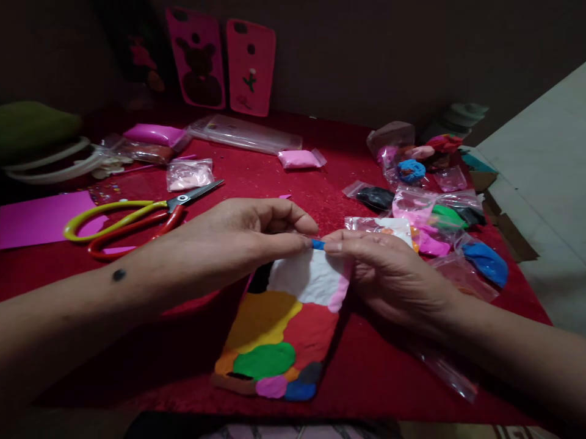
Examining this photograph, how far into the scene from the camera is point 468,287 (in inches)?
8.11

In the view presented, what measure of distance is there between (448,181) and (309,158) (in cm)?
26.9

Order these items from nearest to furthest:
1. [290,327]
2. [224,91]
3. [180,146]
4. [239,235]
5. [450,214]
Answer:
[239,235] < [290,327] < [450,214] < [180,146] < [224,91]

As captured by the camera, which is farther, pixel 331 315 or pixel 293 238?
pixel 331 315

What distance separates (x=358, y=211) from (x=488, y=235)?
202 millimetres

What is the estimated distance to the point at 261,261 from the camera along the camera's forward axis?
0.344 ft

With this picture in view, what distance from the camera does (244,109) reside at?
0.398 m

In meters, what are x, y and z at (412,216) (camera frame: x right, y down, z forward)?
(0.165, -0.006, 0.253)

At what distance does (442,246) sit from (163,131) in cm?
43.5

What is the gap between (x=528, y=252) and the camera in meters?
1.009

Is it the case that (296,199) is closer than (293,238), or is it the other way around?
(293,238)

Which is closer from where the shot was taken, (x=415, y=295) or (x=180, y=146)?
(x=415, y=295)

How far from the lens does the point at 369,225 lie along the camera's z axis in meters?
0.246

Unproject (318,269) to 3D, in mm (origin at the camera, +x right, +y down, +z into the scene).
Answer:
(21, 52, 152)

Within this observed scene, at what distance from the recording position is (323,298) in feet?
0.490

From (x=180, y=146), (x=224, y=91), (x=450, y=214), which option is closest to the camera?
(x=450, y=214)

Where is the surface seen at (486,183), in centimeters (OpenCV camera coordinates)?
(132.8, -32.6, 121.8)

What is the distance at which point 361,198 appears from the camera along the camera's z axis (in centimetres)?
27.3

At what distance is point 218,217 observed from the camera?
11.3 cm

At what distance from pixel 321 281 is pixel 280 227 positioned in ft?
0.218

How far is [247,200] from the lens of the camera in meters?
0.129

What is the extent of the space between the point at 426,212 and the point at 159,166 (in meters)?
0.374

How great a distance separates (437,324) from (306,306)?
0.089 meters
